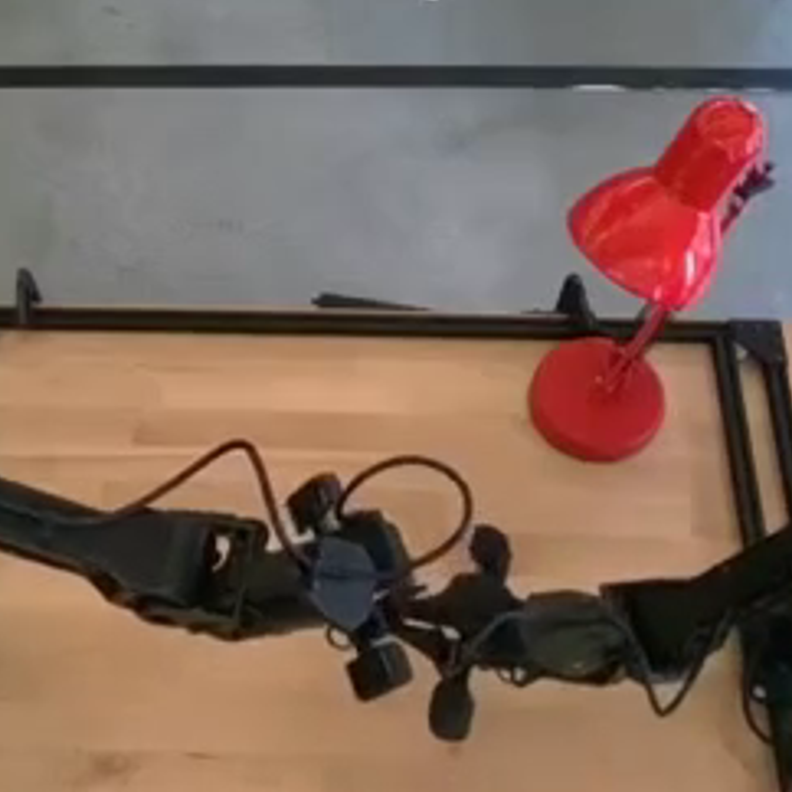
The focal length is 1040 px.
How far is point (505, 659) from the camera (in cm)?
88.4
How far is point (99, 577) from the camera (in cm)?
71.8
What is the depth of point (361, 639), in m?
0.819
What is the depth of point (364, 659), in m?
0.806
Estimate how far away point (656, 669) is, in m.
0.823
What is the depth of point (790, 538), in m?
0.736
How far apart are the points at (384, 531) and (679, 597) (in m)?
0.244
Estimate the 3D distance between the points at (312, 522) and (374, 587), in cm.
9.9
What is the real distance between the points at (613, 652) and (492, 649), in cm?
9.5
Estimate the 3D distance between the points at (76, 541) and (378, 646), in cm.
24.5
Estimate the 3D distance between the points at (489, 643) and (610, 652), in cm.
9.6
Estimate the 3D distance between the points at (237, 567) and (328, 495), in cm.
13.8
